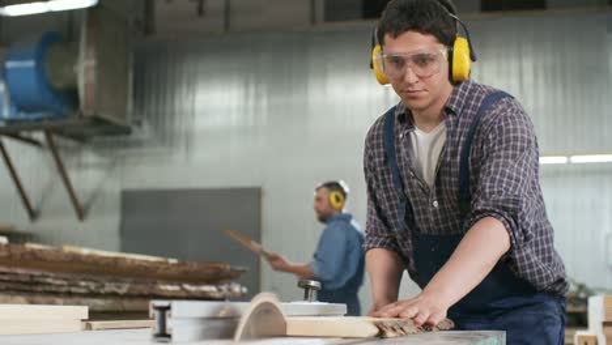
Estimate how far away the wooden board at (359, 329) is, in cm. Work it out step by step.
Edges: (285, 327), (453, 327)
Actual span ≈ 35.1 cm
Apparent span = 453 - 285 = 168 px
Focal length ≈ 800 px
Distance = focal length * actual span / apparent span = 800 * 35.1 / 168 = 167.1 cm
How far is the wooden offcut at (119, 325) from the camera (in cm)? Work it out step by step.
Edges: (82, 325), (154, 324)
Actual span ≈ 21.1 cm
Apparent span = sqrt((154 - 82)^2 + (325 - 324)^2) = 72 px
Distance = focal length * actual span / apparent span = 800 * 21.1 / 72 = 234.4 cm
